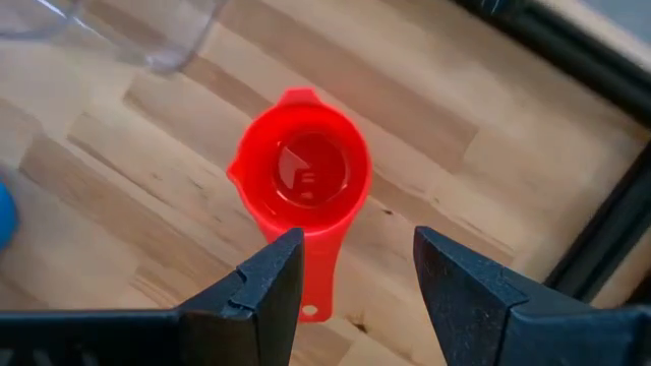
- Depth to the basket at (123, 25), please.
- 238 millimetres.
- the camera and pixel (281, 63) less than 100 millimetres apart?
- Nope.
- How far off is pixel (597, 226) from whoever took this picture?
- 225 millimetres.
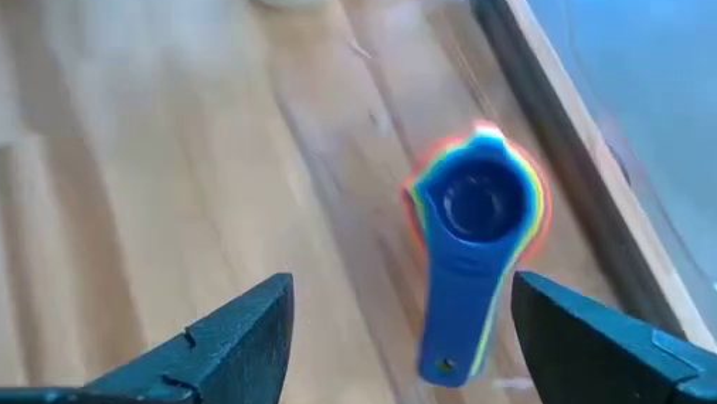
- Depth to the measuring cups at (475, 219), please.
- 249 millimetres.
- the camera and pixel (362, 33) less than 500 millimetres apart?
- Yep.
- How far off is pixel (574, 391) from whoever took this picture?
- 80 millimetres.
